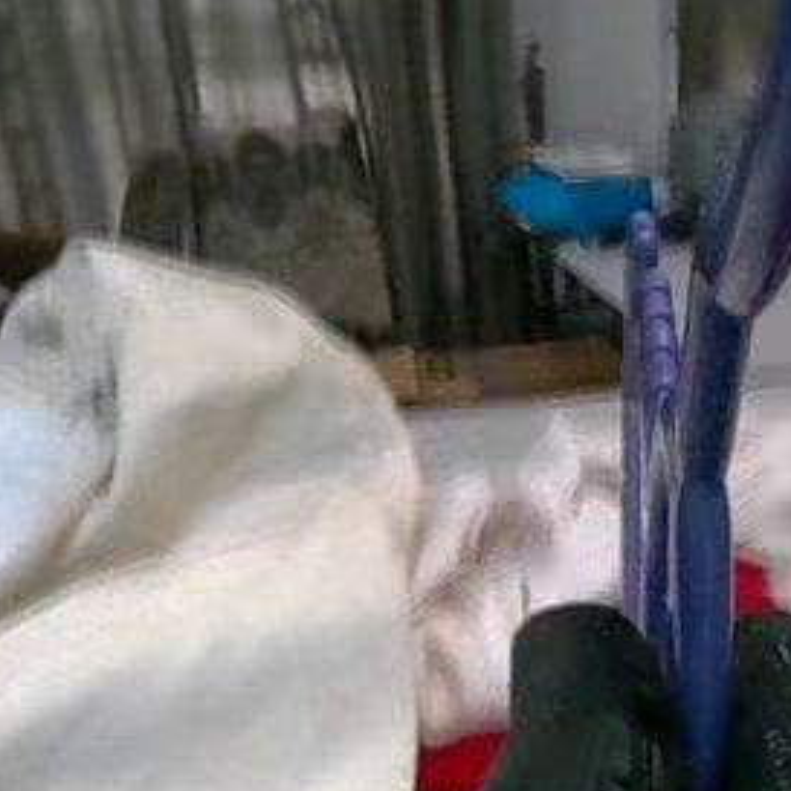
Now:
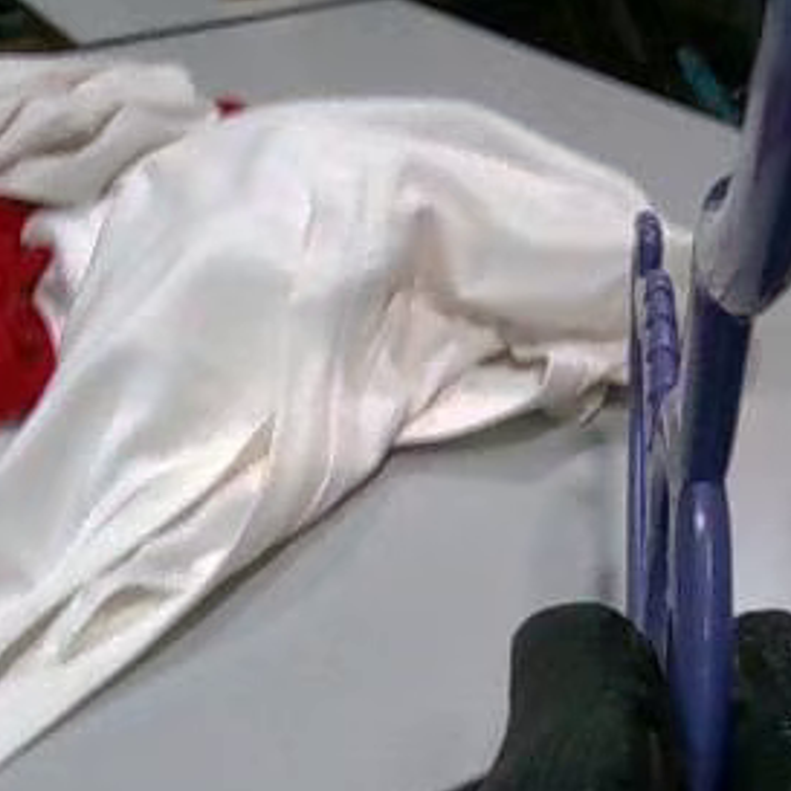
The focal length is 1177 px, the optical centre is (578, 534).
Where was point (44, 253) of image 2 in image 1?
hidden
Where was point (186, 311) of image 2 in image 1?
out of view
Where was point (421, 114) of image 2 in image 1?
out of view
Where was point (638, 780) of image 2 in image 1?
on the gripper
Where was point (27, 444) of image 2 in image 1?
out of view
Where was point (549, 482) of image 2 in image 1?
out of view
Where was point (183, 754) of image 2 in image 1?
out of view
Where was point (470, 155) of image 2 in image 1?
out of view
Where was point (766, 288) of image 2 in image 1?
on the gripper
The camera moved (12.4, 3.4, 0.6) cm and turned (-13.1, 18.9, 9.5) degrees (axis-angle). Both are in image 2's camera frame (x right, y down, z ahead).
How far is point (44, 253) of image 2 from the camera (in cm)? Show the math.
In image 1: hidden, so can't triangulate
Depth ≈ 42.8 cm
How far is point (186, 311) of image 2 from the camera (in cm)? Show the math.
In image 1: out of view, so can't triangulate
Depth ≈ 33.5 cm
